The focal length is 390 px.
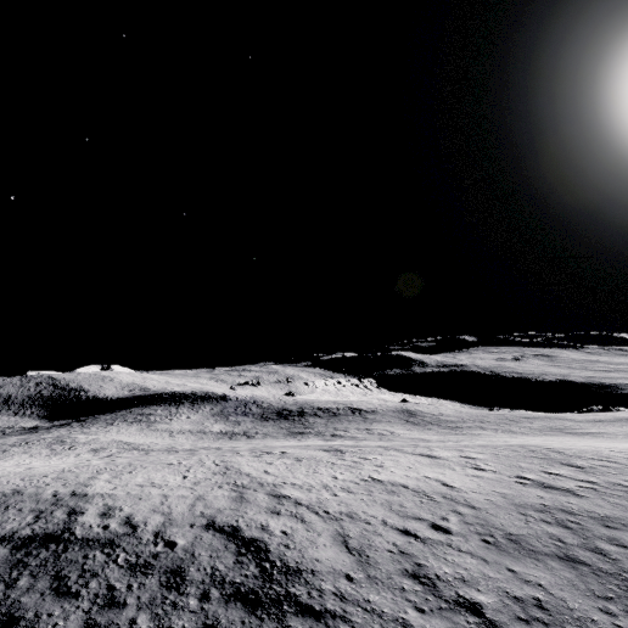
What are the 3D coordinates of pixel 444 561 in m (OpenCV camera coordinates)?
(3.30, 6.29, 9.19)

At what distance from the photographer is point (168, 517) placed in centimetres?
1228

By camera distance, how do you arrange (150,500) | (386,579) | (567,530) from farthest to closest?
(150,500)
(567,530)
(386,579)

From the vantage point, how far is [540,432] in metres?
43.3

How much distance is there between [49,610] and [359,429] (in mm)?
47567

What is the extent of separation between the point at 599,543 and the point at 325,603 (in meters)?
7.71

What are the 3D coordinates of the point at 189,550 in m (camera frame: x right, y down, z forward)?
(-3.29, 6.39, 10.19)

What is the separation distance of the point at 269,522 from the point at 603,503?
11159 millimetres

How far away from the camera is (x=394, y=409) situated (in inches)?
2661

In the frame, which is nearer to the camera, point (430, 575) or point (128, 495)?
point (430, 575)

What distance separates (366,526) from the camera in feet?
36.8

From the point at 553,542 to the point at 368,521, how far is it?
5.14 metres

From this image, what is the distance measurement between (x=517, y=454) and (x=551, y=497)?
310 inches

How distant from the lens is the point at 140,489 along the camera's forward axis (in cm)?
1504

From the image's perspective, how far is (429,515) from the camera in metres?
11.8

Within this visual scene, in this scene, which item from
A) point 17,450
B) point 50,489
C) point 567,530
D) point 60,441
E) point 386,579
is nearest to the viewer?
point 386,579

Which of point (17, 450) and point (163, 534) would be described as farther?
point (17, 450)

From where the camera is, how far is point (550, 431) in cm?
4384

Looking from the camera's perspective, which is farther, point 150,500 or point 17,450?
point 17,450

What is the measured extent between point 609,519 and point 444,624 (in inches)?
300

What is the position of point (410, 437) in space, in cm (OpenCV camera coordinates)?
(1163, 1506, 4478)

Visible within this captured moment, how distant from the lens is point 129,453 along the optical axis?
3717cm

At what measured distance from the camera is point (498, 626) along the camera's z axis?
22.8 ft
